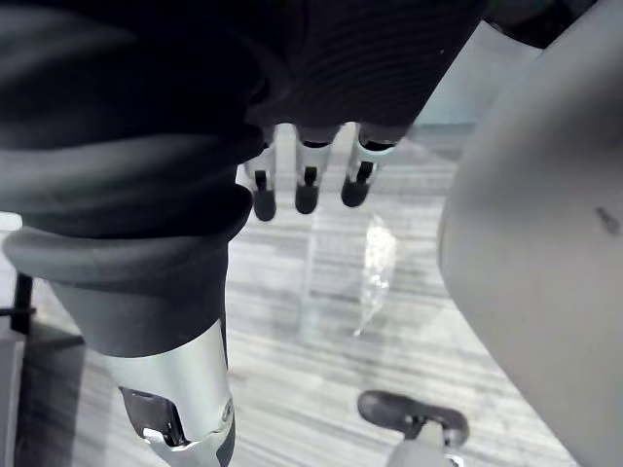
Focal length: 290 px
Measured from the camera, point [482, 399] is 51.0 cm away.
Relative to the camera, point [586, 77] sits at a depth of 13.1 cm.
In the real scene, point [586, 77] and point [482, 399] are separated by 54.3 cm, point to point.
